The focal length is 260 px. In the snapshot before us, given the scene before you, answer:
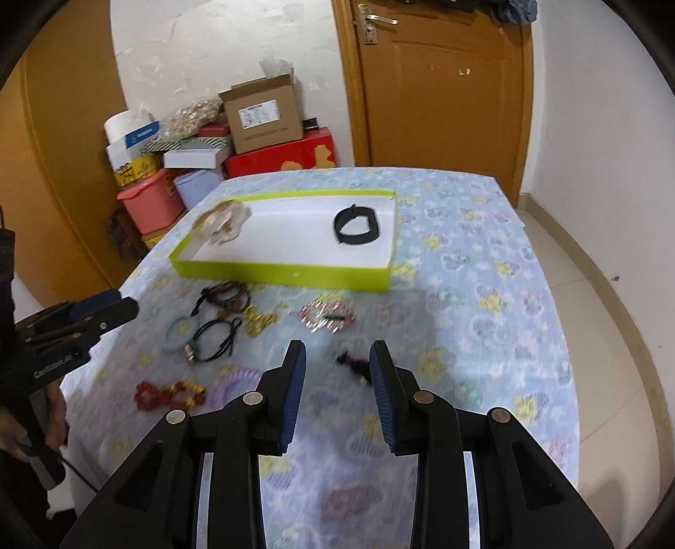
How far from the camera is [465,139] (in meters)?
0.92

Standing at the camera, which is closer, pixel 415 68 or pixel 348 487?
pixel 348 487

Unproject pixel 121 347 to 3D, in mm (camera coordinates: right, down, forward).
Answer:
(-266, 80, 233)

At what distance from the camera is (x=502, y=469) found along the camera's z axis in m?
0.04

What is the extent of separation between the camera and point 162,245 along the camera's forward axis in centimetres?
38.5

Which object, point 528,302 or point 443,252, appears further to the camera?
point 443,252

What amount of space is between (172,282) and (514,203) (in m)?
1.56

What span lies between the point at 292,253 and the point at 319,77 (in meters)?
0.87

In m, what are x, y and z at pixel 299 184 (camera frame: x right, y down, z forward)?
(-0.068, -0.180, 0.447)

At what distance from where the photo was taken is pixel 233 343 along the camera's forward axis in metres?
0.23

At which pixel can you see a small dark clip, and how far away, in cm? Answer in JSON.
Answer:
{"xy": [352, 363], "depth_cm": 19.7}

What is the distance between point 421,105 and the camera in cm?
82.2

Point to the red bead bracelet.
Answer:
(169, 393)

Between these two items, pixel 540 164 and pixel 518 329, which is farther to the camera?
pixel 540 164

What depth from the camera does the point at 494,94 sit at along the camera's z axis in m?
0.75

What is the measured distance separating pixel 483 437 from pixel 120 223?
1108 mm

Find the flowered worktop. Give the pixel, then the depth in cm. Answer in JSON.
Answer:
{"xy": [485, 270], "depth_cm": 24.5}

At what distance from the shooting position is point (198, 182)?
74.9cm

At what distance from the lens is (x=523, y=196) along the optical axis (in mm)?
1127

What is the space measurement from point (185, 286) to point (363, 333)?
0.23 metres
